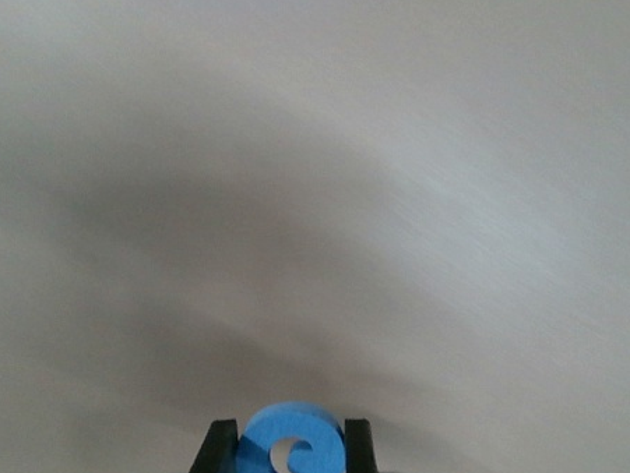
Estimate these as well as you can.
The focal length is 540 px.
(1) Give the 3D distance separating the point at column 442, row 56 and the blue letter at column 289, row 459. I need it in inches.
Solution: ~5.0 inches
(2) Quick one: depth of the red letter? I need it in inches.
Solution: Not found
(3) How far into the scene is the point at column 201, row 272, counting from the camera? I need it in inches.
Solution: ~6.9 inches
(4) i need the depth for the point at column 133, row 282
I need it in inches.
Solution: ~6.9 inches
